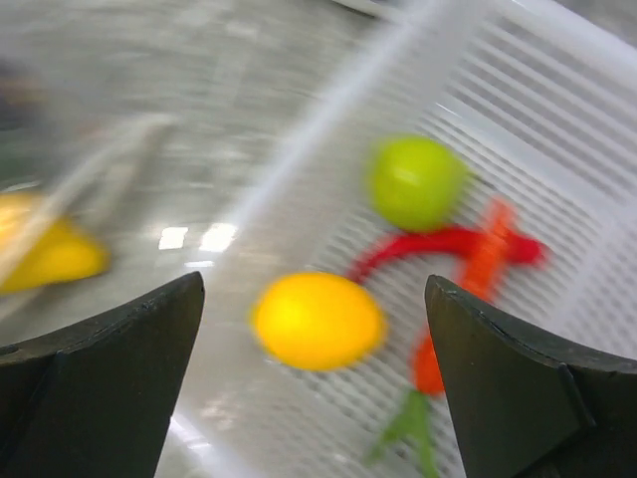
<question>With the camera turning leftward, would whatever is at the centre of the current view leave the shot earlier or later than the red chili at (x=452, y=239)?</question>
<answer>later</answer>
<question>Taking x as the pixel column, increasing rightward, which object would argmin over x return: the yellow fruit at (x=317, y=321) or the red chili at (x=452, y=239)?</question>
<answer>the yellow fruit</answer>
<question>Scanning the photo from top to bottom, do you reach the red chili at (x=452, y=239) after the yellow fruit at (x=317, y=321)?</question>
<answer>no</answer>
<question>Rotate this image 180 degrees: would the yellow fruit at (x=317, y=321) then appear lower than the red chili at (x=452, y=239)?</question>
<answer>no</answer>
